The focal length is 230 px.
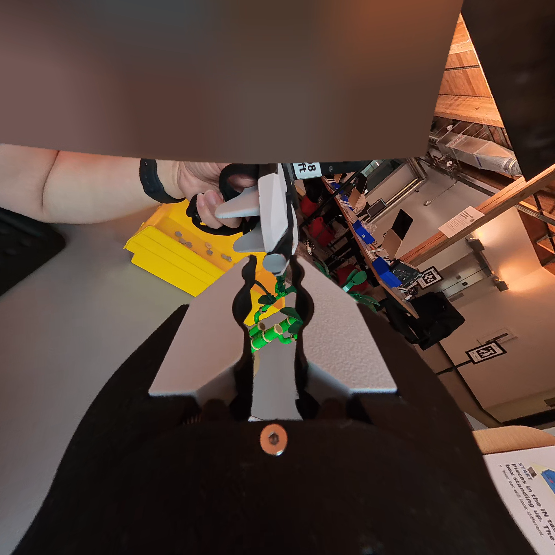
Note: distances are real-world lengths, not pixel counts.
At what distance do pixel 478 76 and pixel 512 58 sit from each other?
8.932 ft

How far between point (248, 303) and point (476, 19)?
3068 mm

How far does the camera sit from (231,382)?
0.228 ft

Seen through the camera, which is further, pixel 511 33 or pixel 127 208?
pixel 511 33

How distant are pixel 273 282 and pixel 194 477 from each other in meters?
0.519

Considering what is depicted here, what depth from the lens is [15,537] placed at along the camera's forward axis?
0.183m

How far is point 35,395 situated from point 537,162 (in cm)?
400.2

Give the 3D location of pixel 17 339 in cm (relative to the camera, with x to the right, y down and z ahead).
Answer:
(-27.9, 6.7, 25.0)

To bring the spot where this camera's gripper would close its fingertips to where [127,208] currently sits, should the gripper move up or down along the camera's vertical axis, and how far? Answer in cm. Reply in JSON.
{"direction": "up", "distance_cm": 7.9}

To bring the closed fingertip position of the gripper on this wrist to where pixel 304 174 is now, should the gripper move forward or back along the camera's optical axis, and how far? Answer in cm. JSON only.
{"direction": "forward", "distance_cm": 10.8}

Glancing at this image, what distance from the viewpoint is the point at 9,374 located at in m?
0.232

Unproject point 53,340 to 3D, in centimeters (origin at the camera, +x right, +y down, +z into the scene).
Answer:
(-26.0, 7.4, 27.1)

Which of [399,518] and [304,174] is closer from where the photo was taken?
[399,518]

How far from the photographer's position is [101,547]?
38 millimetres

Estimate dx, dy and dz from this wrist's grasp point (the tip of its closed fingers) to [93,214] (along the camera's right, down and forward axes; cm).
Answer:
(-24.9, -7.2, 16.4)

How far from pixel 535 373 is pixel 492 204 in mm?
4571

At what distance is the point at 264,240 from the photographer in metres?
0.150

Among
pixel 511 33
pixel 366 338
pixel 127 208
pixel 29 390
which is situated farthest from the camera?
pixel 511 33

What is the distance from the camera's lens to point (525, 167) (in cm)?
252.1

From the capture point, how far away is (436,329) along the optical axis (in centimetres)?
284.8

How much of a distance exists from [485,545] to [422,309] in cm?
351.3

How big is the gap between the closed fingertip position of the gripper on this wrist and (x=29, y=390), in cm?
29.1

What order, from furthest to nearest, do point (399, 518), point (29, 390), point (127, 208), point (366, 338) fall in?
point (127, 208), point (29, 390), point (366, 338), point (399, 518)

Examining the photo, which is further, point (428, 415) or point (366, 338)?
point (366, 338)

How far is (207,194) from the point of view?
221 mm

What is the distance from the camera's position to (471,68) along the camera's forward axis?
12.640 ft

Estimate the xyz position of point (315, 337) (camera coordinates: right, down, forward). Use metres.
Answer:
(0.013, 0.020, 0.080)
